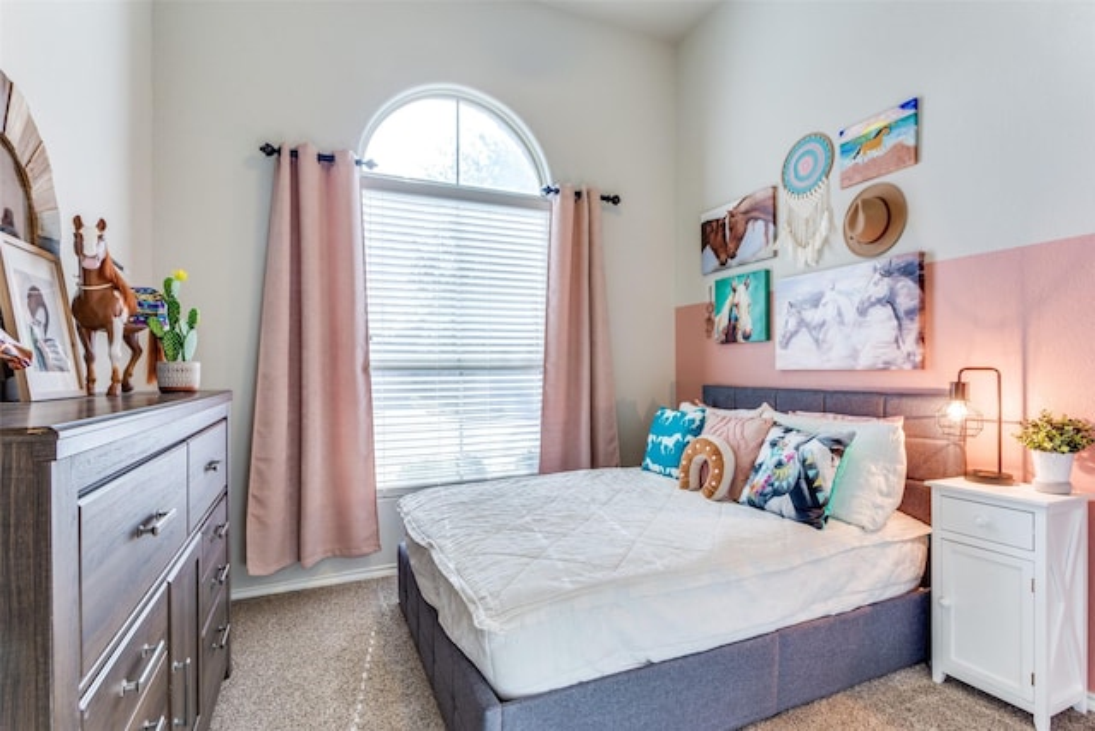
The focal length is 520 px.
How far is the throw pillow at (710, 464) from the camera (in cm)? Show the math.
Opposite edges: (712, 435), (712, 501)
Real span ≈ 30.6 cm
Apparent span = 501 − 435 = 66 px
Distance = focal length × real span / apparent span = 520 × 30.6 / 66 = 241.1 cm
